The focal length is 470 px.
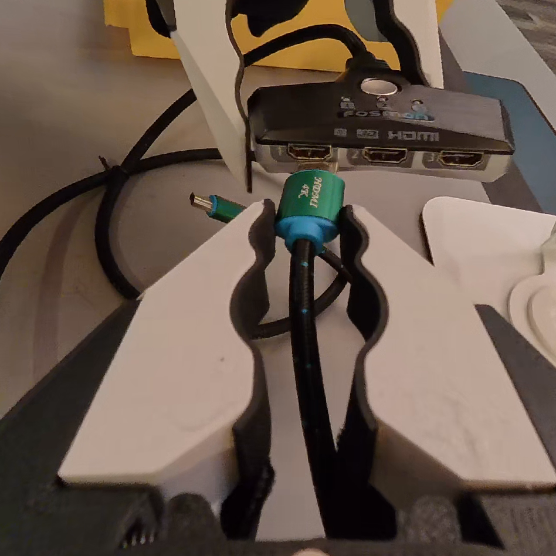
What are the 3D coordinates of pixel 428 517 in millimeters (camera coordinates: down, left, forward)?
(29, -19, 59)

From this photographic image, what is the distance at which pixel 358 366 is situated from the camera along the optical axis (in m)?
0.081

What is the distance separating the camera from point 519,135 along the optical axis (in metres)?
0.436

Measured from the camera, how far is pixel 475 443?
67mm

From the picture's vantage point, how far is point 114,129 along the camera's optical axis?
1.103 feet

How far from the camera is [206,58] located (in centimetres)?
17.4

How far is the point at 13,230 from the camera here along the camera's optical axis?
259mm

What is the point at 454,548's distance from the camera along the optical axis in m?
0.053

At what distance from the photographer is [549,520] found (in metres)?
0.058

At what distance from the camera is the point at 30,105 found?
335 mm
